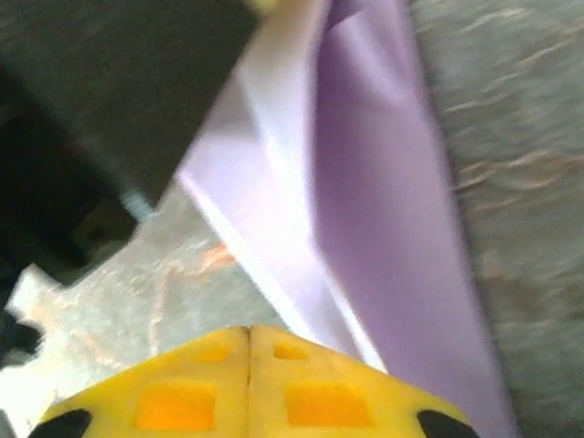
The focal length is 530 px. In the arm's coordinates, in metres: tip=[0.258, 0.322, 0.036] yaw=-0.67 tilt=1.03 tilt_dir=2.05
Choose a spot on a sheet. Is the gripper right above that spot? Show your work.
Sheet: pixel (385, 144)
Where the gripper would land: (254, 352)
Offset right in the image ≈ 0.015 m
Offset up in the image ≈ 0.037 m
Image right, in the arm's axes = (cos(yaw), sin(yaw)) = (cos(-0.67), sin(-0.67)) = (0.784, -0.621)
Image up, in the arm's axes = (-sin(yaw), cos(yaw)) = (0.621, 0.784)
Move = offset right × image right + offset up × image up = 0.015 × (0.784, -0.621) + 0.037 × (0.621, 0.784) = (0.035, 0.020) m
Goal = tip + move = (0.258, 0.322) + (0.035, 0.020) = (0.293, 0.342) m
Distance to move = √(0.035² + 0.020²) = 0.040 m
Lined up (within 0.02 m)? 0.040 ≥ 0.02, so no
